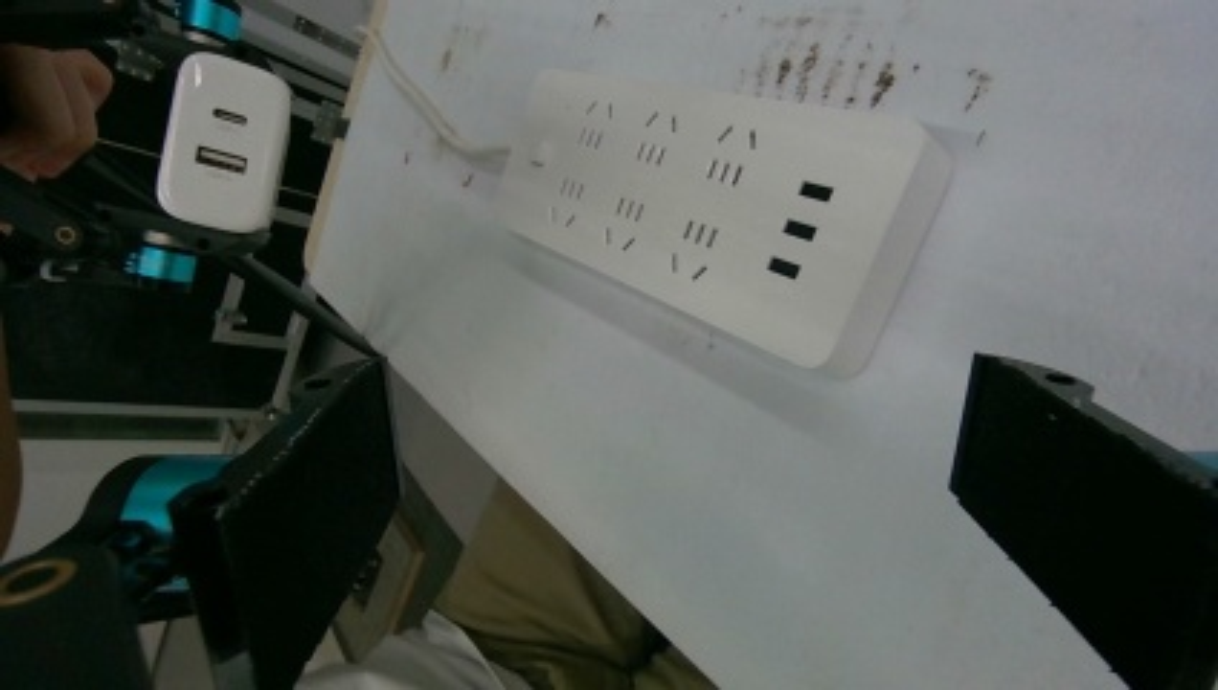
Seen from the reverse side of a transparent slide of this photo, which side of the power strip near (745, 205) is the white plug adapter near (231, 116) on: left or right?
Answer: right
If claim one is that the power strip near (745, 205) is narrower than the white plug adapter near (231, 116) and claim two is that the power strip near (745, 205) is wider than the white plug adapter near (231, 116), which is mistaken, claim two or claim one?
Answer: claim one
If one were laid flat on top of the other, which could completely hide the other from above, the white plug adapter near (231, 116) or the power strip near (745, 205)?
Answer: the power strip
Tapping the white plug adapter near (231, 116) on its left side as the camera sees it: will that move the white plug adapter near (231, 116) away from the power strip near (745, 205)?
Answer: no
